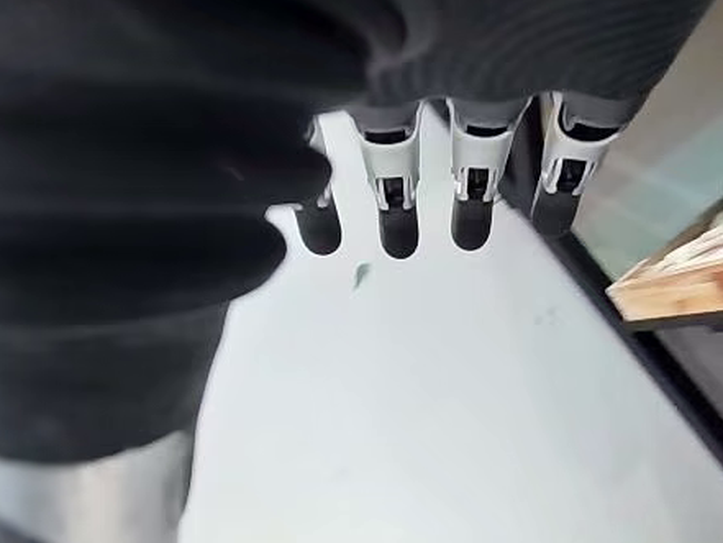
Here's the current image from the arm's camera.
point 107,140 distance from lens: 55 mm
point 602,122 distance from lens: 125 mm
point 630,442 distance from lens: 713 mm
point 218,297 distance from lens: 67 mm
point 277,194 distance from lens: 67 mm
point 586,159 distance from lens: 153 mm
